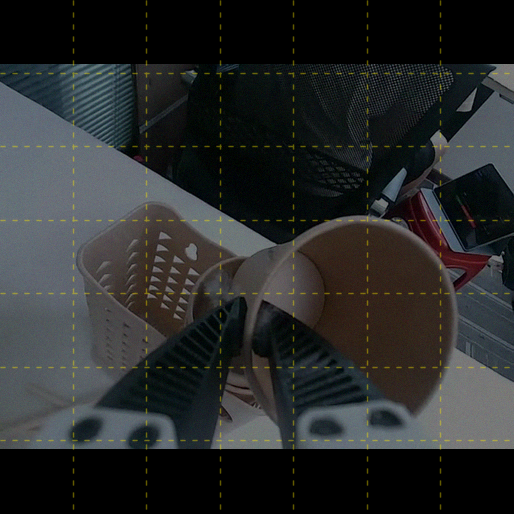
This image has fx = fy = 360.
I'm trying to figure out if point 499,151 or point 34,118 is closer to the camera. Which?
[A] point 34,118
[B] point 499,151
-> A
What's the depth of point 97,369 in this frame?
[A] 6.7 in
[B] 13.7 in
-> B
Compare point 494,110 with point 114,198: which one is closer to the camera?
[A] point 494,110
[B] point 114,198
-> B
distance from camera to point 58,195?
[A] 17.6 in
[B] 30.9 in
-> A
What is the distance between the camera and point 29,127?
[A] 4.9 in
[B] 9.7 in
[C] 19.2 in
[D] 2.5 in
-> C
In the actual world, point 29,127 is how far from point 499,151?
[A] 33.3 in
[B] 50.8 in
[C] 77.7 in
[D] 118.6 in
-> C
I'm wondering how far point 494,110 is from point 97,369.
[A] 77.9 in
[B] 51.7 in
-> A
